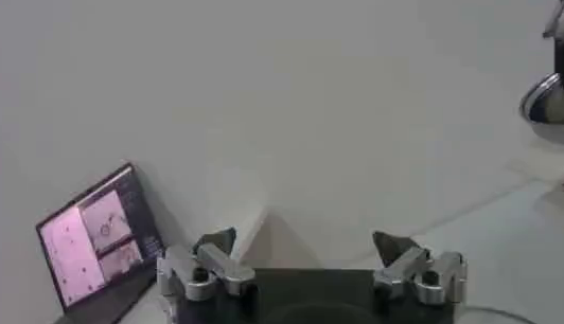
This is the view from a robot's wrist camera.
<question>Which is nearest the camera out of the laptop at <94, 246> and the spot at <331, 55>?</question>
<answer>spot at <331, 55></answer>
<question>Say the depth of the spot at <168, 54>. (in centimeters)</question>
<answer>73.5</answer>
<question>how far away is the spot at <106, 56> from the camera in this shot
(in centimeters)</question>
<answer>76.8</answer>
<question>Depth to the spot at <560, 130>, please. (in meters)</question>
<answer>0.303</answer>
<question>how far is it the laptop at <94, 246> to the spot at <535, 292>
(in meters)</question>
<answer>0.885</answer>
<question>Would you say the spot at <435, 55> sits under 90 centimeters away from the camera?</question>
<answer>yep</answer>
